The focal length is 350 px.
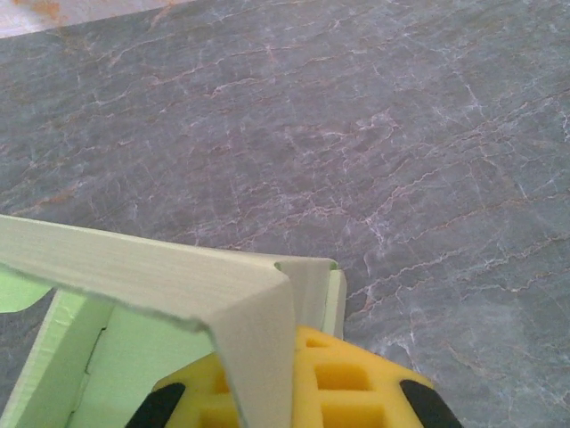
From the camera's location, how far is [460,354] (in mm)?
175

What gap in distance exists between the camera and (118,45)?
372 mm

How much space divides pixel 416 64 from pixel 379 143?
8.5cm

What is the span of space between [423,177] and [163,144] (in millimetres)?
202

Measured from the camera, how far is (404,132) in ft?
0.811

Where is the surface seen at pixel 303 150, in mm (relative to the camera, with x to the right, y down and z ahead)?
(11, -45, 256)

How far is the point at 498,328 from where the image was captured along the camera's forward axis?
0.581 ft

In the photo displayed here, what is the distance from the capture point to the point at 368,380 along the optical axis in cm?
6.7

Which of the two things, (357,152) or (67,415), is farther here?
(357,152)

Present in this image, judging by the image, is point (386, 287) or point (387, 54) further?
point (387, 54)

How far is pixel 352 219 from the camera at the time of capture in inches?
8.73

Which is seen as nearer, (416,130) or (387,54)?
(416,130)

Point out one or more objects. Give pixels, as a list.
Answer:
- paper box (179, 277)

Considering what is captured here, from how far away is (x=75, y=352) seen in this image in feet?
0.601

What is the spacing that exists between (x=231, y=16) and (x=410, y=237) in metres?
0.296

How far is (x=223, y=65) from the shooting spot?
0.322 meters

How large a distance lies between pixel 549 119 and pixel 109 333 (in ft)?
1.014

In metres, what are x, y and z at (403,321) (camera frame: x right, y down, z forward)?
(0.062, 0.059, 0.187)
